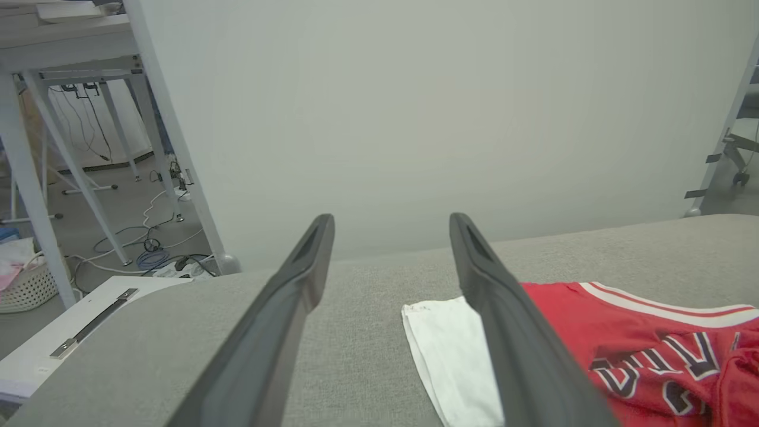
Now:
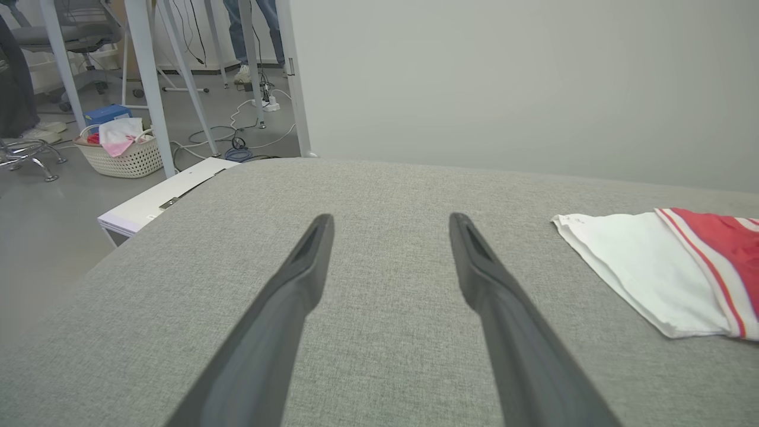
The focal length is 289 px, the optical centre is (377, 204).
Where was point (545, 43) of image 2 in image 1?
[423, 128]
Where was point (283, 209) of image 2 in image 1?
[172, 369]
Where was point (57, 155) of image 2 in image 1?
out of view
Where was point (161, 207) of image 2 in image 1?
[53, 355]
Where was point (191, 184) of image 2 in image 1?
[90, 316]
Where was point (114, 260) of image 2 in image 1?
out of view
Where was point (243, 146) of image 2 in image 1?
[157, 247]
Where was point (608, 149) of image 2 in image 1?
[501, 203]
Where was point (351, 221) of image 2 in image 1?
hidden
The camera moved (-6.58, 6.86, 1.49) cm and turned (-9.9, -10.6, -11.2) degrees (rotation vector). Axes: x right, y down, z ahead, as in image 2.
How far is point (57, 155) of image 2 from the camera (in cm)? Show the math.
Same point in image 1: out of view, so can't triangulate
Depth by eye ≈ 130.6 cm
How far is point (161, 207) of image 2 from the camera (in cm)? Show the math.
Same point in image 1: (53, 355)
Lens distortion: too large to triangulate
Depth by eye ≈ 65.2 cm
